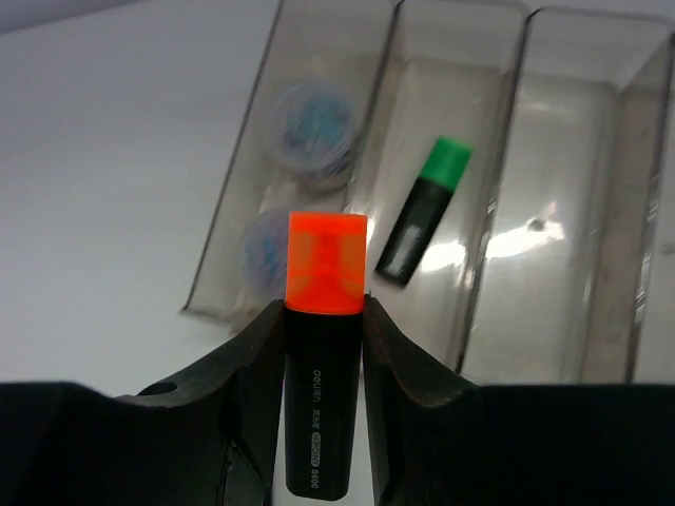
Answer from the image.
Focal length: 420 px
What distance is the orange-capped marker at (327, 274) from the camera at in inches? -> about 5.3 inches
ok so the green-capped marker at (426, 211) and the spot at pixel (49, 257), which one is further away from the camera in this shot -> the spot at pixel (49, 257)
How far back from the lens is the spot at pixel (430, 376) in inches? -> about 3.2 inches
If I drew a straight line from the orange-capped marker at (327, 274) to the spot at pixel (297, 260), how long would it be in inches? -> about 0.4 inches
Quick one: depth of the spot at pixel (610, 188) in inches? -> about 10.6 inches
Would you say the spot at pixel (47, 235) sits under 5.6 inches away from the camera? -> no
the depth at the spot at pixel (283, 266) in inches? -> about 9.5 inches
